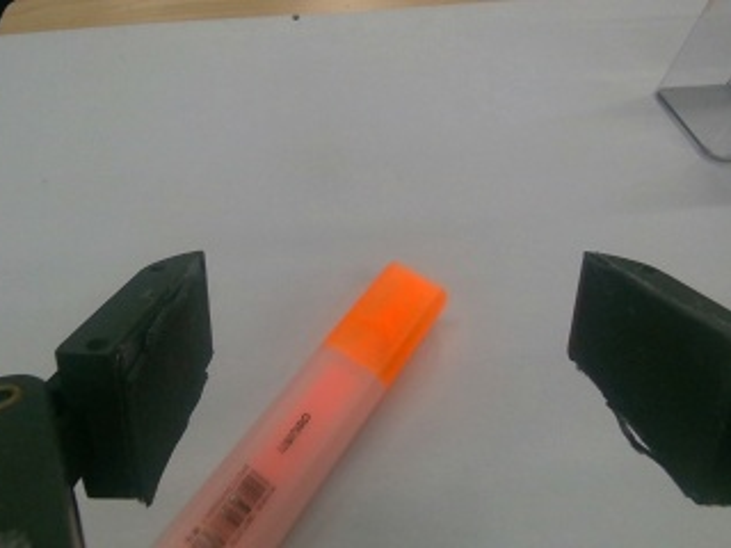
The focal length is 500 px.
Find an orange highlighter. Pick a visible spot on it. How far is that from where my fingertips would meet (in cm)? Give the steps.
Where the fingertips would meet: at (384, 282), depth ≈ 11.2 cm
Orange highlighter: at (241, 512), depth ≈ 12.5 cm
Forward = object depth - fingertip depth = 12.5 - 11.2 = 1.3 cm
Right of the fingertips ≈ -3.5 cm
Down from the fingertips ≈ 5.8 cm
Straight-line distance = √(forward² + right² + down²) = √(1.3² + (-3.5)² + 5.8²) = 6.9 cm
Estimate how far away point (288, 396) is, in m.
0.14
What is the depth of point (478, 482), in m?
0.14
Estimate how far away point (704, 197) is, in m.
0.21
